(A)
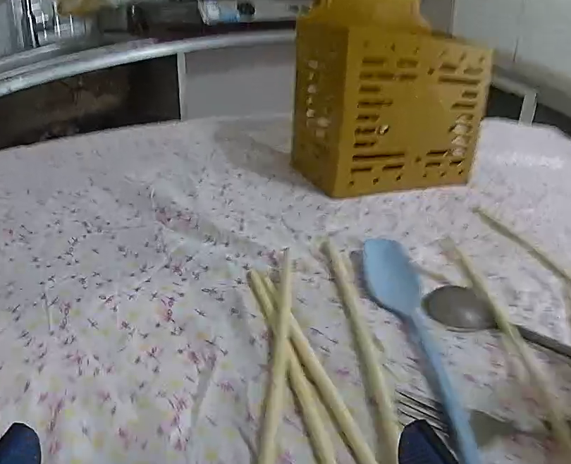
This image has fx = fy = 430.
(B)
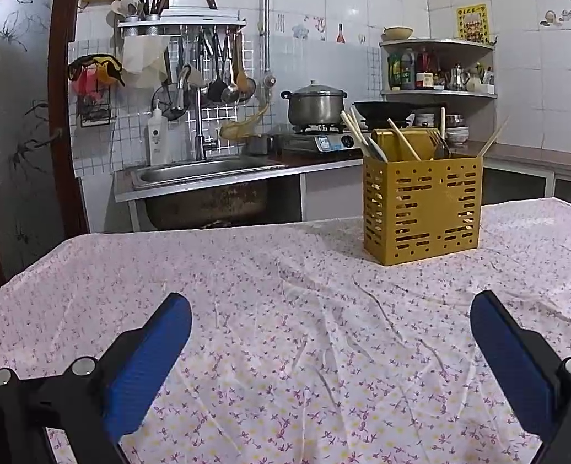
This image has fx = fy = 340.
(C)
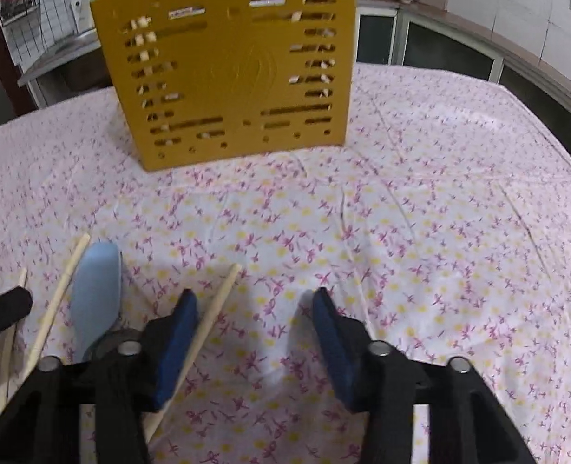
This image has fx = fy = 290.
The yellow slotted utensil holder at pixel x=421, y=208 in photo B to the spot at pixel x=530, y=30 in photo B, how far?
197.3 cm.
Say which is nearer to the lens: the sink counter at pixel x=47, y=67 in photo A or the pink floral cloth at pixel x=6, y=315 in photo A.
The pink floral cloth.
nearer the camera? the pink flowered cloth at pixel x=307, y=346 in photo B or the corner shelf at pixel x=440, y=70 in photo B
The pink flowered cloth.
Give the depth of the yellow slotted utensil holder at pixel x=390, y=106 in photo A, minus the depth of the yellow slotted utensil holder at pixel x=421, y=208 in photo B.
-8.9 cm.
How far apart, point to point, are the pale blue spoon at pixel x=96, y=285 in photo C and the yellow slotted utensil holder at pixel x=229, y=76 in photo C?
14.1 cm.
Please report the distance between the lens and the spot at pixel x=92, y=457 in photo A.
14.3 cm.
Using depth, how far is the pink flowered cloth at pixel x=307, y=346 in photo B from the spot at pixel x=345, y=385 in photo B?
5.7 cm.
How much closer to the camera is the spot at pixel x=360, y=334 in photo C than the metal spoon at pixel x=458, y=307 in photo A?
14.7 cm.
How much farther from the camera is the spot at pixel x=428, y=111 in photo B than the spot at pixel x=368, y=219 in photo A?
166.0 cm.
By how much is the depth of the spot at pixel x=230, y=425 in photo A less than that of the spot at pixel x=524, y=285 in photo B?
14.8 cm.
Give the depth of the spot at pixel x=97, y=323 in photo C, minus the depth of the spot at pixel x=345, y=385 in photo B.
-11.4 cm.
